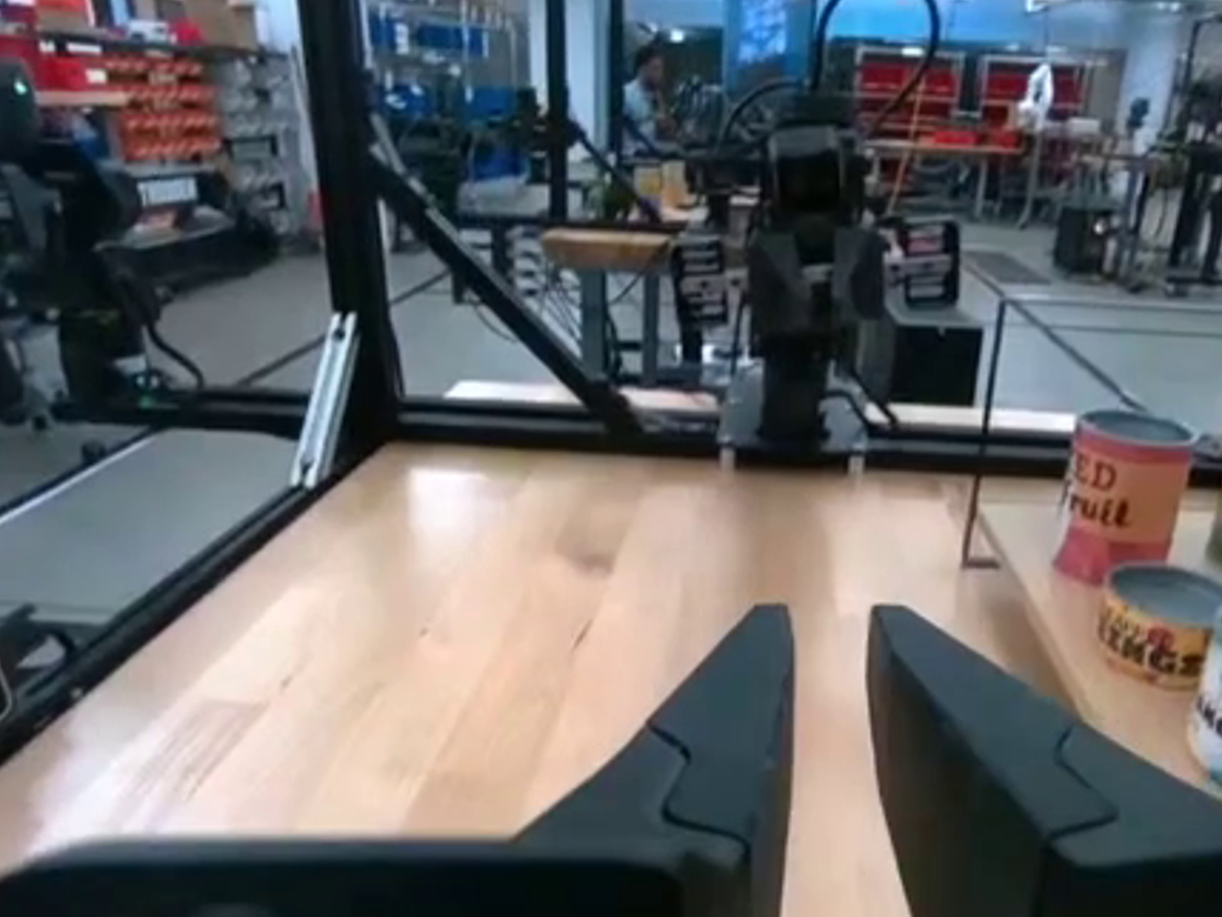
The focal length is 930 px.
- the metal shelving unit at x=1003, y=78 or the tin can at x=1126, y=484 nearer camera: The tin can
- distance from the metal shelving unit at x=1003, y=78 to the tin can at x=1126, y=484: 214.5 in
